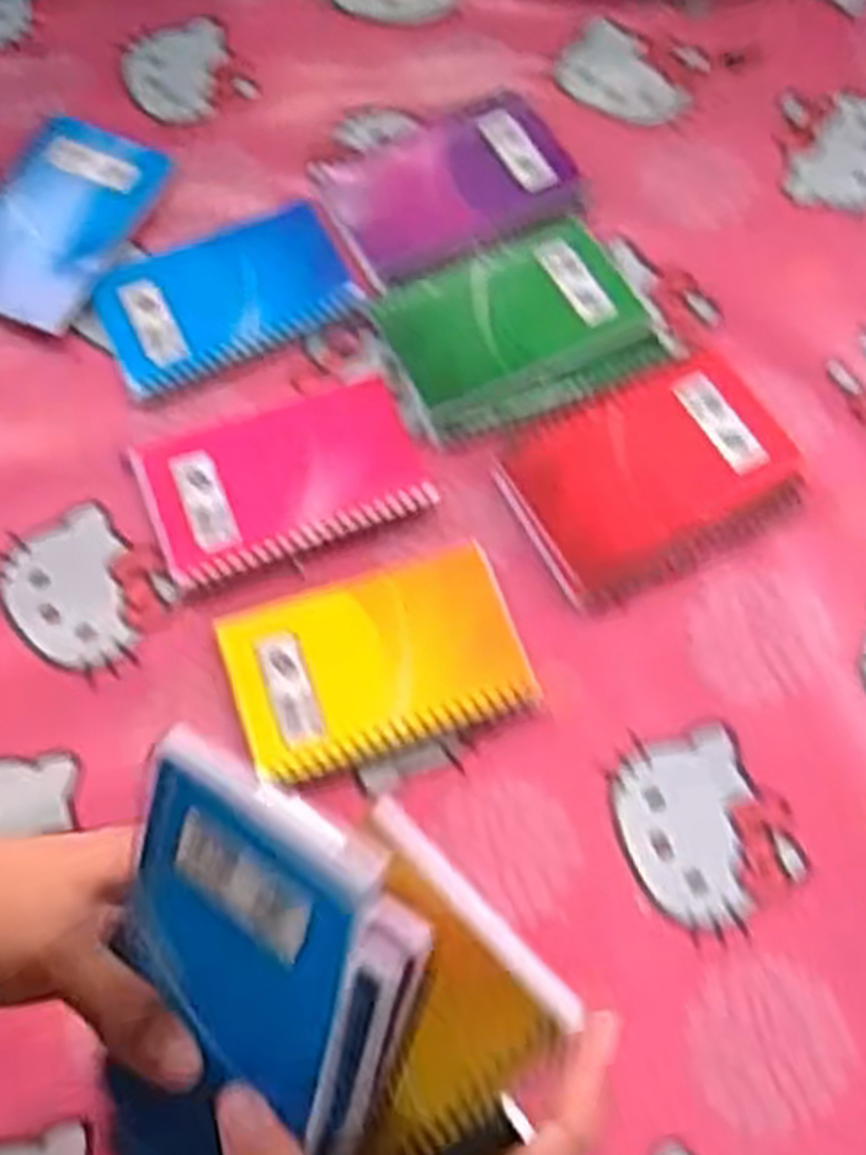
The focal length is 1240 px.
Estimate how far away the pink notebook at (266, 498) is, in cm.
61.2
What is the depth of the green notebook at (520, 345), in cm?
65.4
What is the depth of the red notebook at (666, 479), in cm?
61.3
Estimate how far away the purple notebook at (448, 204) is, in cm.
69.4
